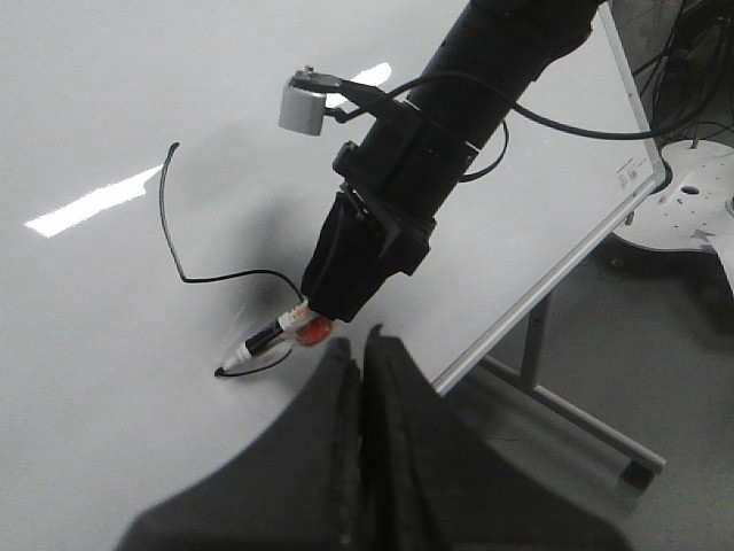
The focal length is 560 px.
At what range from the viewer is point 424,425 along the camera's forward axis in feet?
0.276

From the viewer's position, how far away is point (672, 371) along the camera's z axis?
1.409 m

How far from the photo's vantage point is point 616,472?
122.3 cm

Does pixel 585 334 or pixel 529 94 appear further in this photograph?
pixel 585 334

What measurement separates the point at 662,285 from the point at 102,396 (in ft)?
5.393

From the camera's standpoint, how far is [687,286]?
162.9 cm

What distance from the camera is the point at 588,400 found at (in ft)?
4.445

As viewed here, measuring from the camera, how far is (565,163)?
637 mm

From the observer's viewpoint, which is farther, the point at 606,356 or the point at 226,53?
the point at 606,356

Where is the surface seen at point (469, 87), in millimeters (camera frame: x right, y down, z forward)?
(54, -86, 300)

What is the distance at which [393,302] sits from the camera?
0.486 meters

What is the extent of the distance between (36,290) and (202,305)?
0.324ft

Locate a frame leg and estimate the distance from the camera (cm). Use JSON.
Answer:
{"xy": [572, 416], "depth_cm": 126.8}

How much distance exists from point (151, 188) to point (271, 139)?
98 millimetres

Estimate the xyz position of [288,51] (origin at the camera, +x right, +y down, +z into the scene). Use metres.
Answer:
(-0.062, -0.154, 0.438)

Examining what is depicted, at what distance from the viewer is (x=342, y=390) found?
0.099 meters

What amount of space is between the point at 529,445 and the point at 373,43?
1074 mm

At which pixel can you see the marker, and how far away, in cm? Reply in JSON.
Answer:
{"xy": [266, 338], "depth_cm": 37.7}

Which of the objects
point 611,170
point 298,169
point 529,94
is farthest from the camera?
point 611,170
